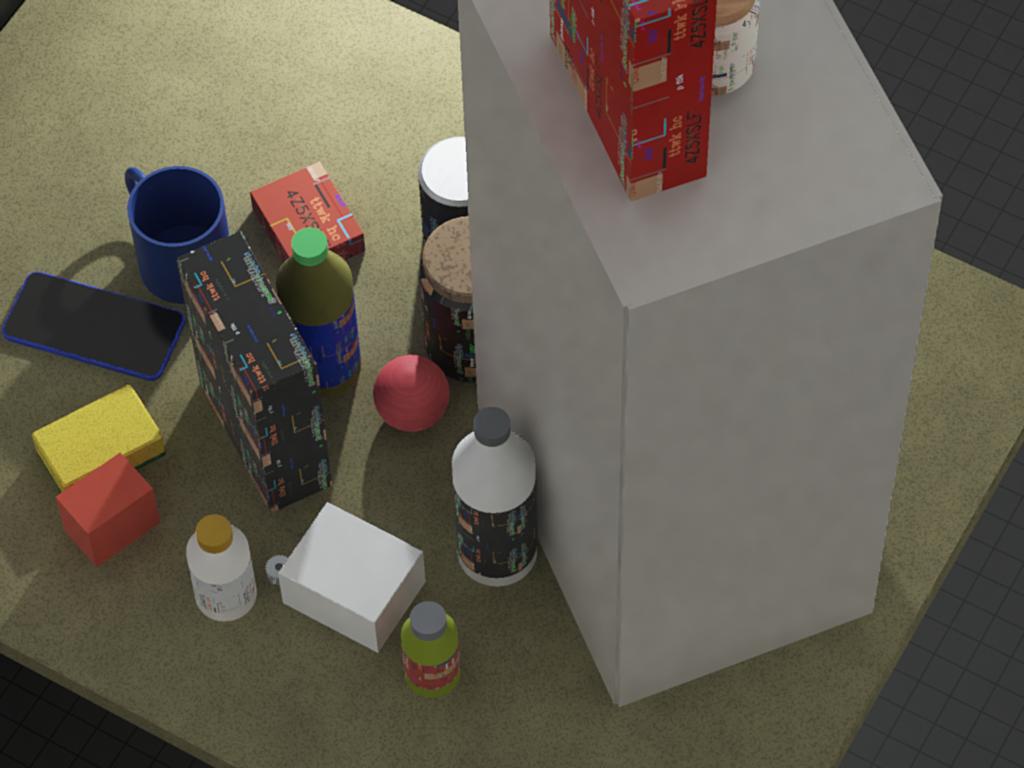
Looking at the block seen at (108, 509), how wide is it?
Approximately 0.3ft

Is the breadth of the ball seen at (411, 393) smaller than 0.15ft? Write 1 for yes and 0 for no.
0

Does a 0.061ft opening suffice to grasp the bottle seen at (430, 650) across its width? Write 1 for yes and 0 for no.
0

